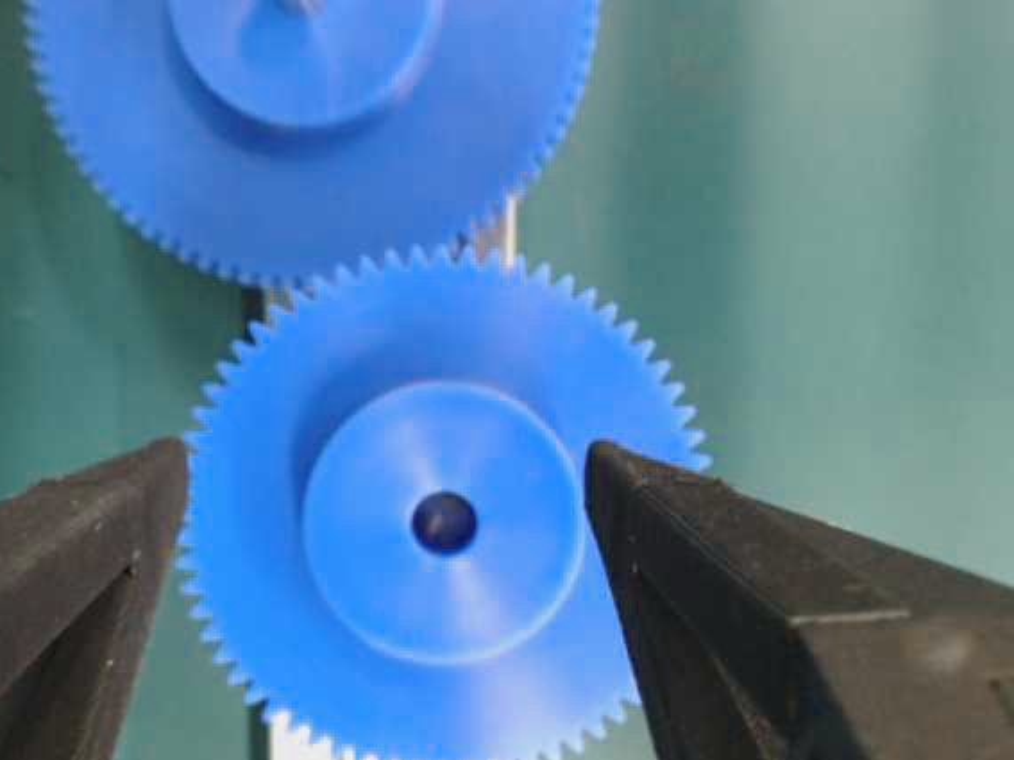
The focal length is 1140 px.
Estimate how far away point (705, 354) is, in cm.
28.6
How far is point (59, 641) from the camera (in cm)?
13.5
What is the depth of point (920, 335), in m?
0.282
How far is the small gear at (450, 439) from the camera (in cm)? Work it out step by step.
True size ≈ 9.7 cm
Edge pixels: (358, 754), (502, 265)
Size in the image = √((502 − 358)² + (754 − 265)²) = 510 px
Depth = focal length × true size / size in the image = 1140 × 9.7 / 510 = 21.7 cm
